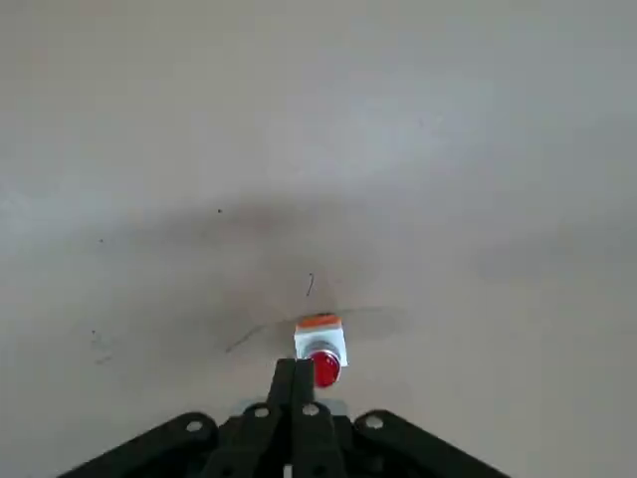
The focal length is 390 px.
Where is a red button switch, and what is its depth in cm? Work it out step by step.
Pixel: (325, 362)
Edges: (323, 351), (330, 386)
Size in the image = sqrt((330 - 323)^2 + (386 - 351)^2) = 36 px
Physical size: about 2.3 cm
Distance from the camera = focal length * physical size / size in the image = 390 * 2.3 / 36 = 24.9 cm
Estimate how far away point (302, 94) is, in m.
0.302
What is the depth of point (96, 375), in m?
0.339
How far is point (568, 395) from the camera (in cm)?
34.3
